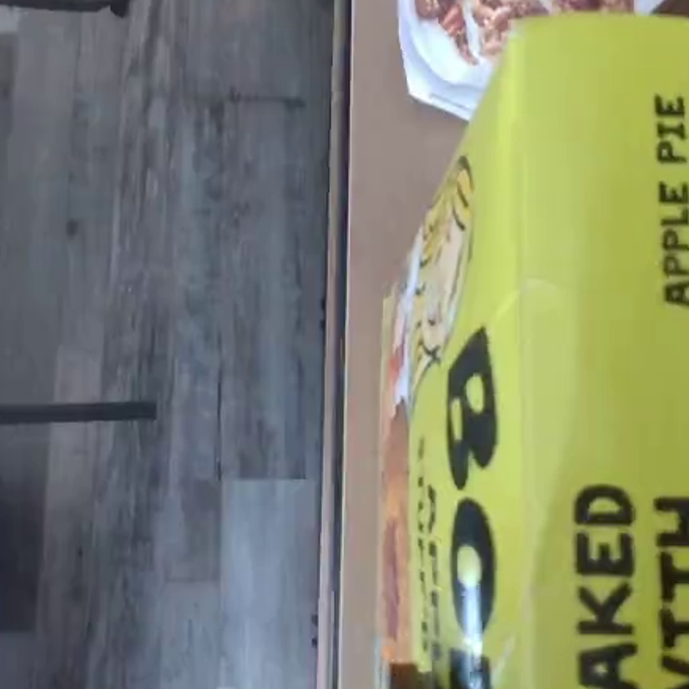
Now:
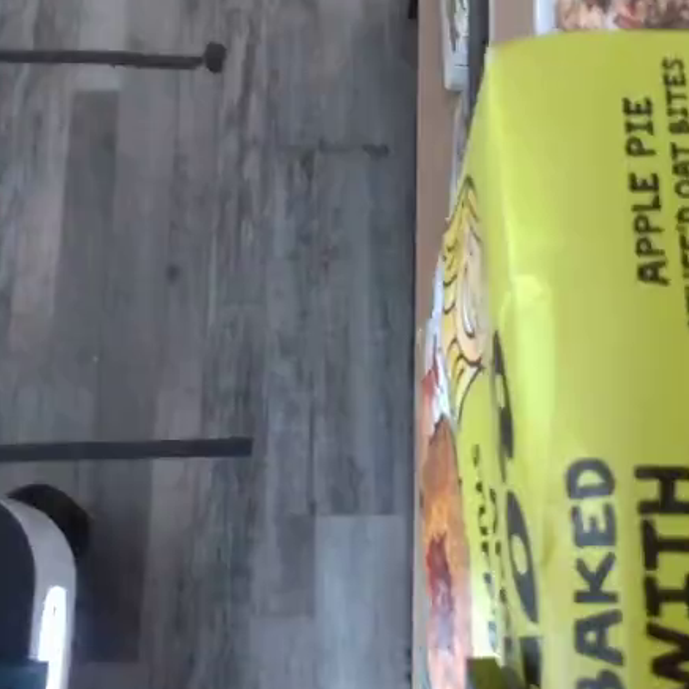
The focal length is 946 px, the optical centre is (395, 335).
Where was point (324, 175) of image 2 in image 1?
[234, 127]
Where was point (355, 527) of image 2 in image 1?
[264, 491]
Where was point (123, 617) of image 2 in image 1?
[19, 585]
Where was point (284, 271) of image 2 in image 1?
[192, 228]
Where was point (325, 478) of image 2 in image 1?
[233, 442]
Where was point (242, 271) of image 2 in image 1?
[146, 227]
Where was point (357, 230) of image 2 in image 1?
[269, 186]
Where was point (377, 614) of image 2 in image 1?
[285, 579]
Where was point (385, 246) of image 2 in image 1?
[298, 203]
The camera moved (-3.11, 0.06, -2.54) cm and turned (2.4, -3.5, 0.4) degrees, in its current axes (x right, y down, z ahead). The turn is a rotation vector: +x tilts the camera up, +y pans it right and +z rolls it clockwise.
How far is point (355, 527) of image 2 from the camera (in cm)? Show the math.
Same point in image 1: (264, 491)
Lens distortion: small
Without the rotation = (264, 491) rotated by (-2.4, 3.5, -0.4) degrees = (323, 532)
Disparity in x = 323 − 355 = -32 px
Pixels from centre = 323 − 395 = -72 px
Depth = (focal length × move right − pixels from centre × move ahead) ÷ disparity = (946 × (-3.11) − (-72) × (-2.54)) ÷ (-32) = (-2942.06 − 182.88) ÷ (-32) = -3124.94 ÷ (-32) = 97.7 cm
